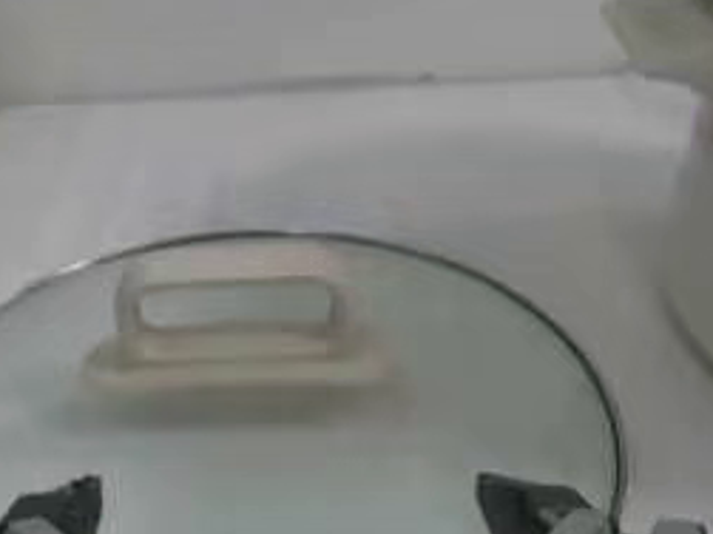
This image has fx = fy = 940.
[request] Using depth, how far is pixel (61, 231) from pixel (410, 231) in mm? A rough figure will do. Tell me briefly.
[reply] approx 190 millimeters
[request] Where along the depth axis is pixel (61, 231), counting from the camera in mm? A rough figure will do. Tell me briefly.
[reply] 501 millimeters from the camera.
[request] which is nearer, the cover at pixel (242, 407) or pixel (313, 134)
Tell me briefly.
[reply] the cover at pixel (242, 407)
[request] Find the depth of pixel (580, 157). Use mm. A rough figure will do. Tell me briefly.
[reply] Maybe 575 millimeters.
[request] What distance is pixel (163, 515) from the camera at in mm? A rough figure will do. Answer in a sentence.
[reply] That's 317 millimeters.
